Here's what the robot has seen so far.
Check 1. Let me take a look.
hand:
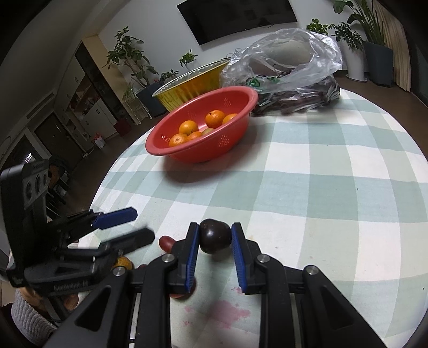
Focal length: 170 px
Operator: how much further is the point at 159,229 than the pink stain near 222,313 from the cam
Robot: 8.9 centimetres.
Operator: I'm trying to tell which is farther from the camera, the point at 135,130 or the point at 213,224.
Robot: The point at 135,130.
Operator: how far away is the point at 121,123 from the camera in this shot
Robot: 266.2 centimetres.
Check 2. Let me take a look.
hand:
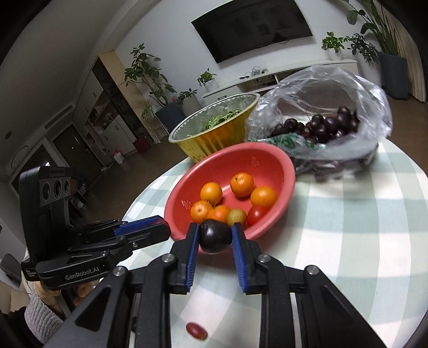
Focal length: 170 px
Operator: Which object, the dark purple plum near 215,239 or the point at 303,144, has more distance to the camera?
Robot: The point at 303,144.
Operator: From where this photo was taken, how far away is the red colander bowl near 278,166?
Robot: 21.4 centimetres.
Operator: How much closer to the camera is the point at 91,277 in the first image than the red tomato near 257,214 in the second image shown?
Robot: 11.4 centimetres.
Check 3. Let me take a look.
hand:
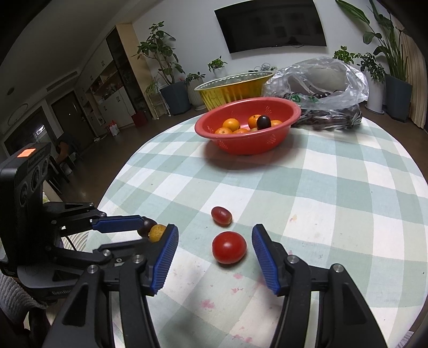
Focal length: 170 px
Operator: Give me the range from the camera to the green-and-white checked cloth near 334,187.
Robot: 16.9 centimetres.
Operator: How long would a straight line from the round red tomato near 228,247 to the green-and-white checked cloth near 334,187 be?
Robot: 15.3 centimetres.
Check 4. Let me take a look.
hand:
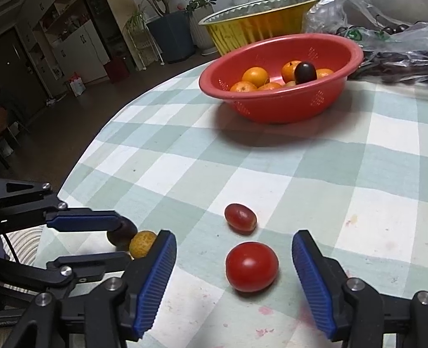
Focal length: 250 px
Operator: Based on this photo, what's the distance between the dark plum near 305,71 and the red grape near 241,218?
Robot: 16.2 centimetres.
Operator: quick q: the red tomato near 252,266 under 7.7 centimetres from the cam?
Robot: No.
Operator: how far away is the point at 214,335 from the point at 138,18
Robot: 310.0 centimetres.
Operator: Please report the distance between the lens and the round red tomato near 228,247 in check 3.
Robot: 13.6 centimetres.
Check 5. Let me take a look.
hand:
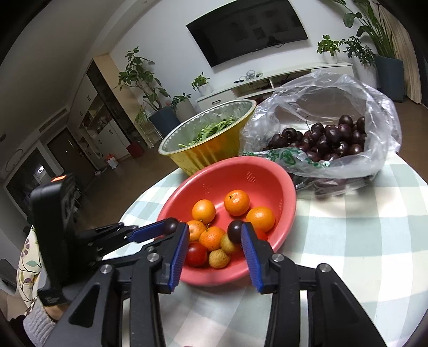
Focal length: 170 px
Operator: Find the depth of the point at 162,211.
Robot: 25.0 centimetres.
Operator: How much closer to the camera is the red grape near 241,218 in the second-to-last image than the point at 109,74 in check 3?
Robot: 235.3 centimetres.
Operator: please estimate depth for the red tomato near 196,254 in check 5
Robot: 18.2 centimetres.
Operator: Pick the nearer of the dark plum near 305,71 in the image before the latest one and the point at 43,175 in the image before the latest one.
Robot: The dark plum near 305,71 in the image before the latest one.
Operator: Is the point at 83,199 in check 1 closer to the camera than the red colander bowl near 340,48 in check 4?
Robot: No.
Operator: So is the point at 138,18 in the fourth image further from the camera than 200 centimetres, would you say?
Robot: Yes.
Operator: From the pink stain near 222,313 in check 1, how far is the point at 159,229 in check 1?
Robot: 12.8 centimetres.
